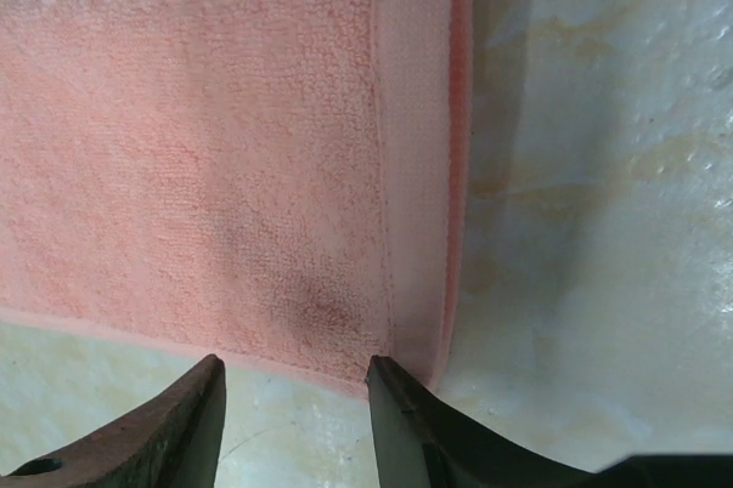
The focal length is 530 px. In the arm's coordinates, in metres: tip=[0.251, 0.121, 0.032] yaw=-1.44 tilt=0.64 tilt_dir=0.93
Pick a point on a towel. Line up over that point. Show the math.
Towel: at (153, 172)
Where the gripper would land: (334, 330)
Offset right in the picture: about -0.066 m
Offset up in the picture: about 0.043 m
Picture right, in the arm's axes = (cos(yaw), sin(yaw)) = (cos(-1.44), sin(-1.44)) = (0.130, -0.991)
Picture up, in the arm's axes = (-sin(yaw), cos(yaw)) = (0.991, 0.130)
Move = offset right * picture right + offset up * picture up = -0.066 * (0.130, -0.991) + 0.043 * (0.991, 0.130) = (0.034, 0.071) m
New position = tip + move = (0.251, 0.121) + (0.034, 0.071) = (0.285, 0.192) m
Length of the move = sqrt(0.034^2 + 0.071^2) = 0.079 m
Lined up before the move (within 0.02 m)? 0.079 >= 0.02, so no
